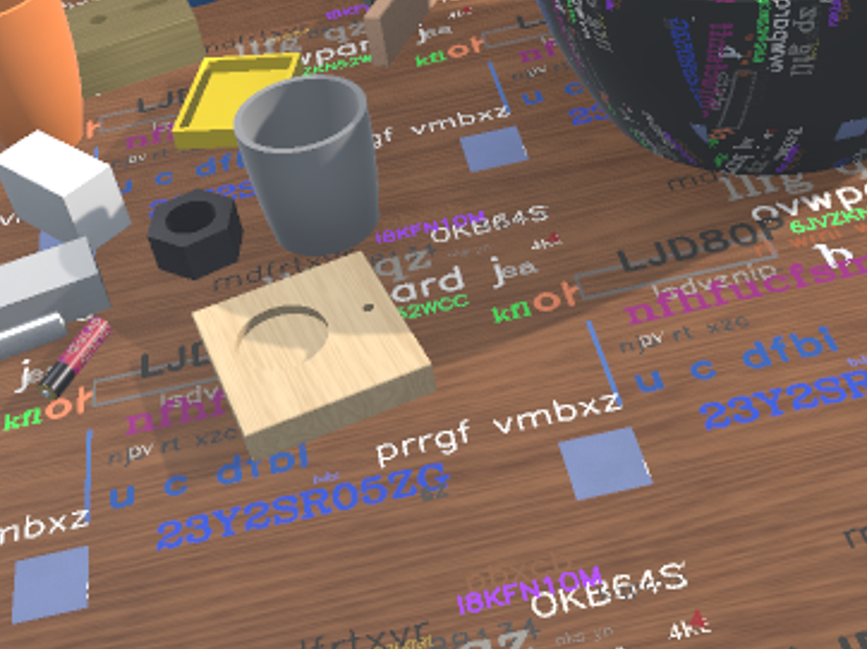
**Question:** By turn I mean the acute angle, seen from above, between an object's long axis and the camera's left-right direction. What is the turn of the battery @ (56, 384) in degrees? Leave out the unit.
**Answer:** 67

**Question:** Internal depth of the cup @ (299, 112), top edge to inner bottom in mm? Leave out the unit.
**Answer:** 58

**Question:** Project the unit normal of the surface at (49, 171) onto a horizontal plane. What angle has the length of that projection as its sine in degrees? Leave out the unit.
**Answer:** 1

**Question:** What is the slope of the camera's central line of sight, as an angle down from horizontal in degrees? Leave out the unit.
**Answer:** 42

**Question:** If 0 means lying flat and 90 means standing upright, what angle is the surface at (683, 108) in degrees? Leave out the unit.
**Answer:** 70

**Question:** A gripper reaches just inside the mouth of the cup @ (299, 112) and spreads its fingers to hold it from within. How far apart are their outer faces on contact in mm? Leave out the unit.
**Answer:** 54

